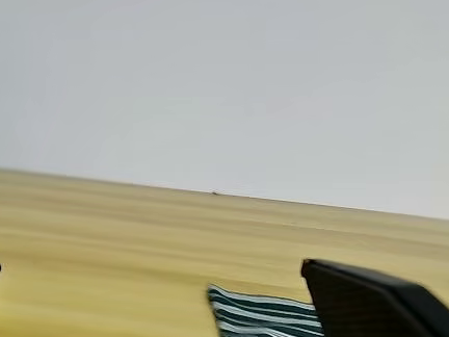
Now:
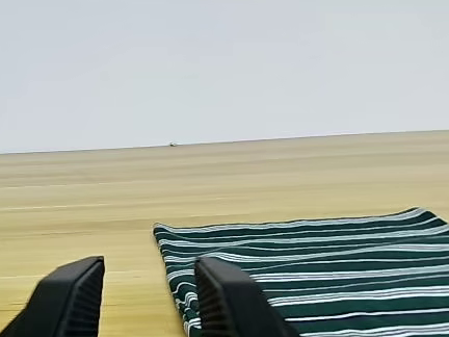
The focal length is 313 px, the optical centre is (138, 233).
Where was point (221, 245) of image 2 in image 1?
[272, 321]
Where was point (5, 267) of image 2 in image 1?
[66, 302]
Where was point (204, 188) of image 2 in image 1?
[248, 250]
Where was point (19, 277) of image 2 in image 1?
[79, 315]
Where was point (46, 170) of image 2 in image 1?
[96, 200]
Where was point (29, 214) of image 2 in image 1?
[84, 248]
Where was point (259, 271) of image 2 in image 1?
out of view
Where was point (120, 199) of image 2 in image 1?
[167, 246]
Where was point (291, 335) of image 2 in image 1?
on the gripper
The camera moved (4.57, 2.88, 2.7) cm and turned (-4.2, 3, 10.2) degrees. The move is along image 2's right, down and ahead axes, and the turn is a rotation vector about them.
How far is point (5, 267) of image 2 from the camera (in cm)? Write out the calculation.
In image 1: (66, 302)
Lens distortion: small
Corrected for the turn = (66, 302) rotated by (4.2, -3, -10.2) degrees = (61, 292)
Shift in x = 61 − 5 = 56 px
Pixels from centre = 61 − 138 = -77 px
Depth = (focal length × move right − pixels from centre × move ahead) ÷ shift = (313 × 4.57 − (-77) × 2.7) ÷ 56 = (1430.41 − (-207.9)) ÷ 56 = 1638.31 ÷ 56 = 29.3 cm
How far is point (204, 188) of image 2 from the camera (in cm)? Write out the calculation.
In image 1: (248, 250)
Lens distortion: small
Corrected for the turn = (248, 250) rotated by (4.2, -3, -10.2) degrees = (229, 209)
Shift in x = 229 − 204 = 25 px
Pixels from centre = 229 − 138 = 91 px
Depth = (focal length × move right − pixels from centre × move ahead) ÷ shift = (313 × 4.57 − 91 × 2.7) ÷ 25 = (1430.41 − 245.7) ÷ 25 = 1184.71 ÷ 25 = 47.4 cm
